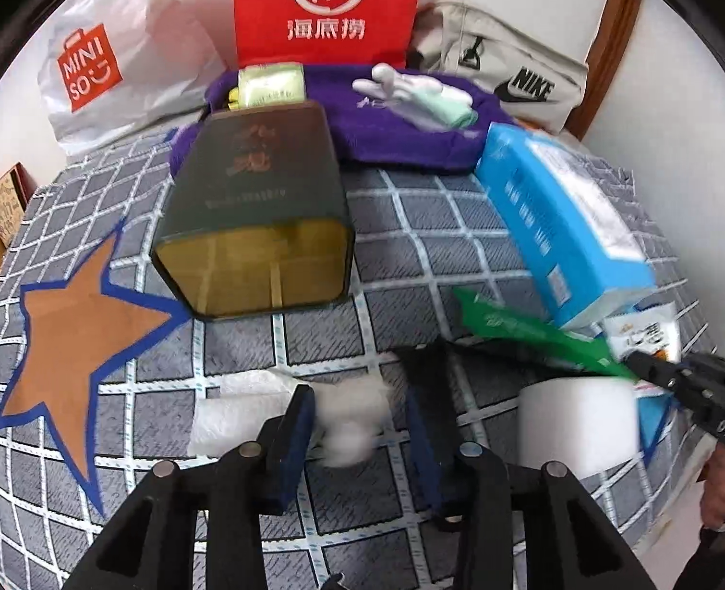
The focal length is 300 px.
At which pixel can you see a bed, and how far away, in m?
[412, 225], 0.188 m

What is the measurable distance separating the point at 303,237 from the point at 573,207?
0.160 m

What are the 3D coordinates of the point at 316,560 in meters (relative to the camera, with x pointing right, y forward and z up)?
(-0.019, 0.083, -0.107)

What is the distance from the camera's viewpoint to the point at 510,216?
0.196 meters

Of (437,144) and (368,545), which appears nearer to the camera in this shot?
(368,545)

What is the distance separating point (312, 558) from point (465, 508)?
7.5 centimetres

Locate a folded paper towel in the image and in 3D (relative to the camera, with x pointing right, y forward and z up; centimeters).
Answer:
(239, 408), at (-5.1, 10.8, -4.6)

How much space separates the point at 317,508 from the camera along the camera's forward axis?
0.317ft

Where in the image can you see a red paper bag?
(326, 23)

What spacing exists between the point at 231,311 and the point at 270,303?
0.021m

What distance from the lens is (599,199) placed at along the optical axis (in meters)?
0.159

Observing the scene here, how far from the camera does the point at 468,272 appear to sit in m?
0.173

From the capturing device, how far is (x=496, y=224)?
20.4 cm

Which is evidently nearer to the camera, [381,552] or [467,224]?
[381,552]

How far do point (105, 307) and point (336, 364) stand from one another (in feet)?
0.475

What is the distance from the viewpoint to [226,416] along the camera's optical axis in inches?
4.14

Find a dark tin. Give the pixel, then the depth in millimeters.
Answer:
[253, 216], 94 millimeters

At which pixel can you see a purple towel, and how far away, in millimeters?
(403, 134), 192 millimeters

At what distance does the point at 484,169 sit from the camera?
0.709 ft

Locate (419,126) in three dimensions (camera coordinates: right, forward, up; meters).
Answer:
(0.051, 0.231, 0.152)

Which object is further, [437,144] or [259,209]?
[437,144]

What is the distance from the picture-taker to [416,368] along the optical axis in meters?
0.137

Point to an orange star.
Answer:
(77, 350)
